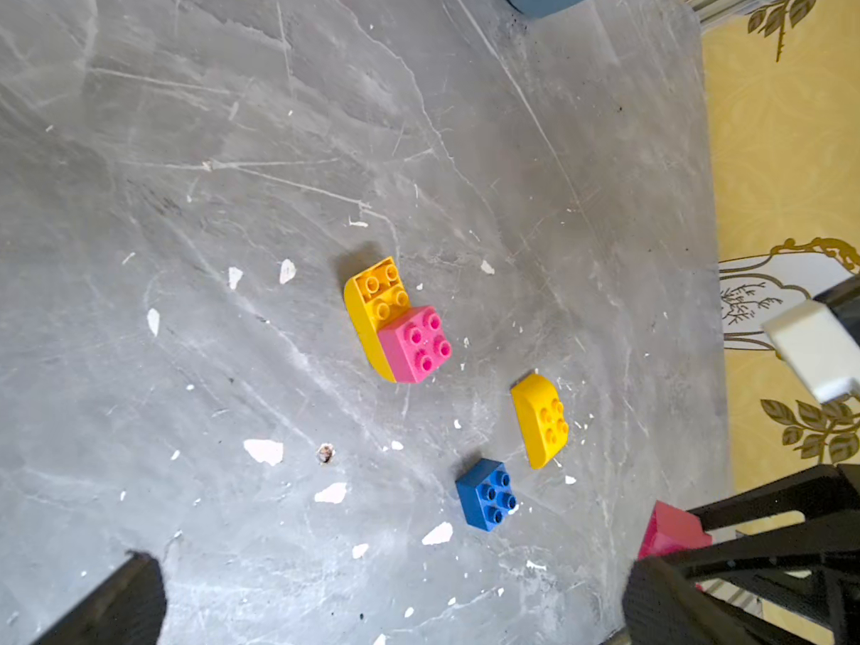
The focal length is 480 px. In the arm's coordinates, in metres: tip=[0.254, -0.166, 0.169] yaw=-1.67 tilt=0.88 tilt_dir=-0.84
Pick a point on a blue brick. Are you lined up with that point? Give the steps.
Blue brick: at (485, 487)
Where the gripper would land if it went straight down: (165, 470)
Gap right in the image ~ 0.194 m
Gap up in the image ~ -0.028 m
Image right, in the arm's axes = (cos(yaw), sin(yaw)) = (cos(-1.67), sin(-1.67)) = (-0.099, -0.995)
Image up, in the arm's axes = (-sin(yaw), cos(yaw)) = (0.995, -0.099)
Move = gap right * image right + gap up * image up = 0.194 * (-0.099, -0.995) + (-0.028) * (0.995, -0.099) = (-0.047, -0.190) m
New position = tip + move = (0.254, -0.166) + (-0.047, -0.190) = (0.207, -0.356) m
Length of the move = sqrt((-0.047)**2 + (-0.190)**2) = 0.196 m
Lined up (within 0.02 m)? 0.196 >= 0.02, so no
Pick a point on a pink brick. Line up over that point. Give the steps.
Pink brick: at (414, 341)
Where the gripper would land if it went straight down: (165, 470)
Gap right in the image ~ 0.114 m
Gap up in the image ~ 0.058 m
Image right, in the arm's axes = (cos(yaw), sin(yaw)) = (cos(-1.67), sin(-1.67)) = (-0.099, -0.995)
Image up, in the arm's axes = (-sin(yaw), cos(yaw)) = (0.995, -0.099)
Move = gap right * image right + gap up * image up = 0.114 * (-0.099, -0.995) + 0.058 * (0.995, -0.099) = (0.046, -0.119) m
New position = tip + move = (0.254, -0.166) + (0.046, -0.119) = (0.300, -0.285) m
Length of the move = sqrt(0.046**2 + (-0.119)**2) = 0.128 m
Lined up to begin with (within 0.02 m)? 0.128 >= 0.02, so no
